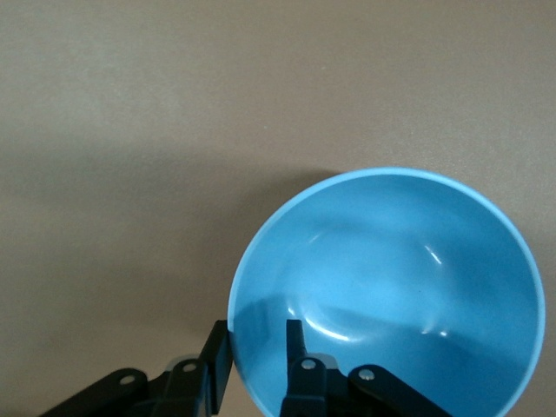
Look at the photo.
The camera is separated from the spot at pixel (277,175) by 18.5 centimeters.
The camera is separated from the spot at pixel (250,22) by 17.6 centimeters.
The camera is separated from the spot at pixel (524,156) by 17.9 centimeters.
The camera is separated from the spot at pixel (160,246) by 19.2 centimeters.
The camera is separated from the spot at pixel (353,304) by 18.0 centimeters.
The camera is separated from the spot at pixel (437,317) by 17.0 centimeters.
